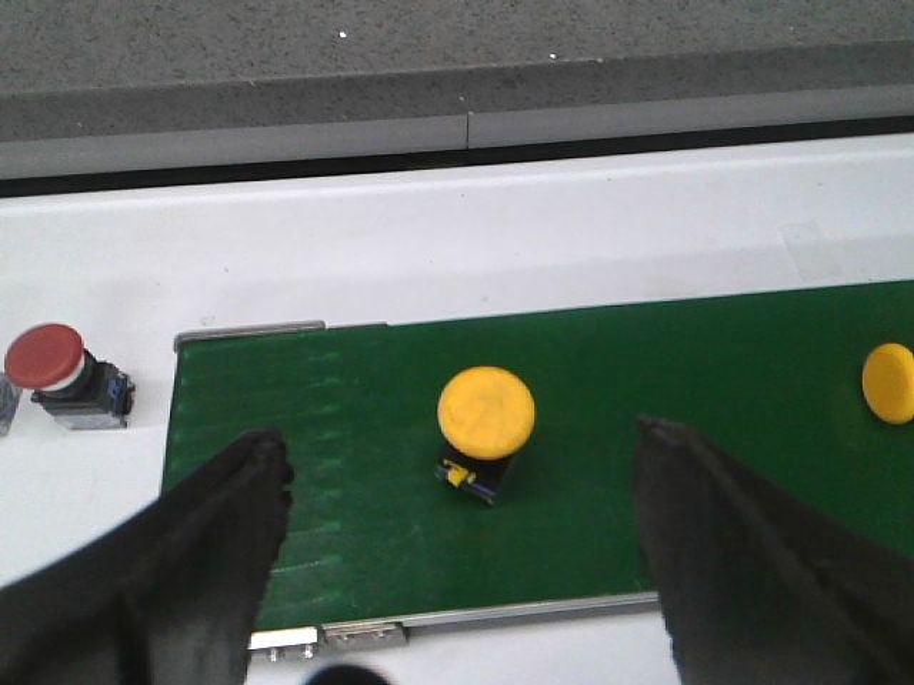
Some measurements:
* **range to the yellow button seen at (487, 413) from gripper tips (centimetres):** 17.7
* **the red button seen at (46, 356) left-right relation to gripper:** left
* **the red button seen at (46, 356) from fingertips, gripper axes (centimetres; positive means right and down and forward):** (-20.8, 7.6, 23.9)
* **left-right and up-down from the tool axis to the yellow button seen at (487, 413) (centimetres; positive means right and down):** (1.5, 6.9)
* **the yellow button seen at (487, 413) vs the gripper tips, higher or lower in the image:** higher
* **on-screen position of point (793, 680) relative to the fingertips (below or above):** below
